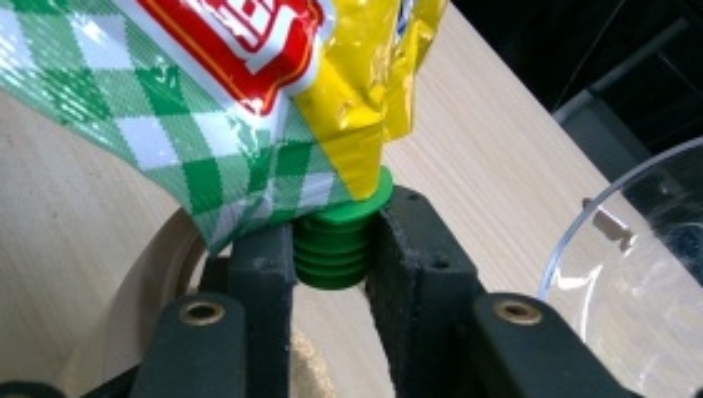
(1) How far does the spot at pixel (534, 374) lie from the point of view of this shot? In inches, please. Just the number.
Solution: 2.5
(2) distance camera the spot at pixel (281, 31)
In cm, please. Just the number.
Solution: 6.7
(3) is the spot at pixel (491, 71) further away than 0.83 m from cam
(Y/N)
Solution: N
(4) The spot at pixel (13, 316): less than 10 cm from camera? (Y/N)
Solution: N
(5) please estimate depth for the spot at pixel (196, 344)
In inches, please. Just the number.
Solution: 2.5
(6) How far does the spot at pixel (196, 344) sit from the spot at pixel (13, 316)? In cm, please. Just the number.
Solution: 13.2
